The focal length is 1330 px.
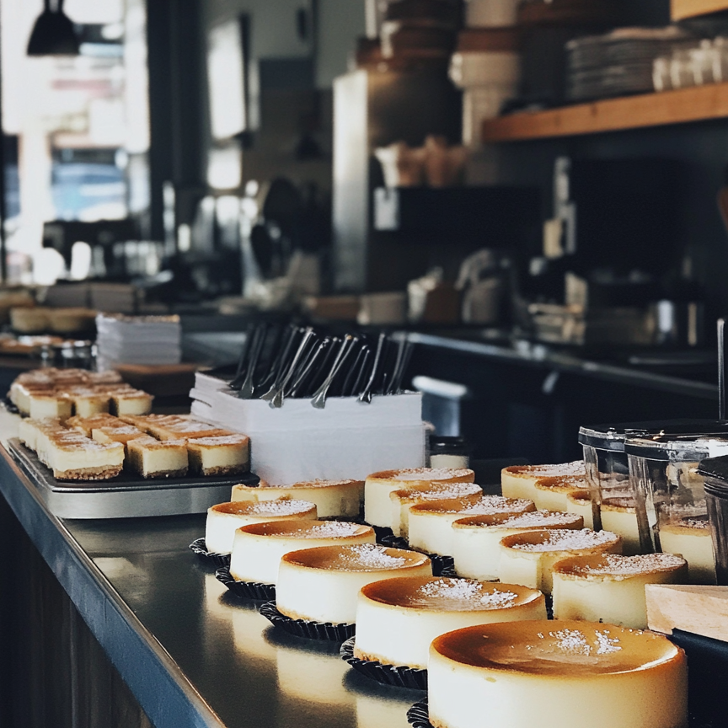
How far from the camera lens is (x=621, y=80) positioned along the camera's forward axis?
470 centimetres

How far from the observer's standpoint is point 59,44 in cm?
707

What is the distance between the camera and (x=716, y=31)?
190 inches

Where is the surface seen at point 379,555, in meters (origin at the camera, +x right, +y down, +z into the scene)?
(0.01, 0.18, 1.24)

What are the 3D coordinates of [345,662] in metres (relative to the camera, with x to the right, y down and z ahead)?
(-0.02, 0.25, 1.12)

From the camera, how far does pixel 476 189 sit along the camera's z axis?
6030 mm

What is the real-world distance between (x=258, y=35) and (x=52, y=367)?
6150 mm

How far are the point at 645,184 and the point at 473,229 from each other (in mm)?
1286

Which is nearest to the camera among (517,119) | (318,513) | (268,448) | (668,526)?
(668,526)

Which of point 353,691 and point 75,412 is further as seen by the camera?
point 75,412

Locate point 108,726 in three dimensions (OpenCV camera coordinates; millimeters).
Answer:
(-324, 459, 1673)

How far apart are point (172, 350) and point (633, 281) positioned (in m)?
2.04

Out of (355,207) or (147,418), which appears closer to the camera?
(147,418)

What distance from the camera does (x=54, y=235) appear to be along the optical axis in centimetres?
903

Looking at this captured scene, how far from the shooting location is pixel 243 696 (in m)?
1.03

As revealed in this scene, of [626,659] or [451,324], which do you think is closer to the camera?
[626,659]

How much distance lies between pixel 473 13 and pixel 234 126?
3548mm

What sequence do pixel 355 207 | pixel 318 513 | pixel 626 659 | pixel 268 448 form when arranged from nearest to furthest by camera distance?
pixel 626 659 < pixel 318 513 < pixel 268 448 < pixel 355 207

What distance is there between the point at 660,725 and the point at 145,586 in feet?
2.16

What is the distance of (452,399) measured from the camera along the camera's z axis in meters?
5.24

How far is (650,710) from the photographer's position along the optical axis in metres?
0.88

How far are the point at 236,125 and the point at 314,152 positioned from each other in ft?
5.09

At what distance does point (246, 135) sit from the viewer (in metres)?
8.87
